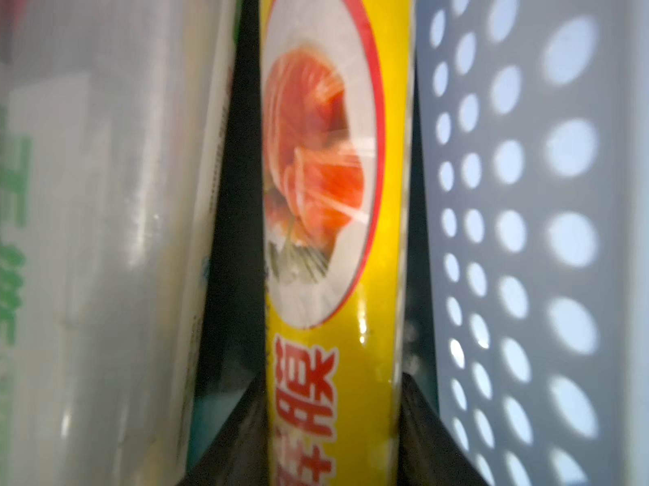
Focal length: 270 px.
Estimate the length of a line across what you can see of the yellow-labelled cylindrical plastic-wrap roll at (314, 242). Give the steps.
Physical span ≈ 3.6 cm
Endpoints: (264, 242), (405, 242)
Span in the image = 405 - 264 = 141 px
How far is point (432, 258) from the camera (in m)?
0.109
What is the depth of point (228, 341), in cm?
10.4
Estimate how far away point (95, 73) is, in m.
0.055
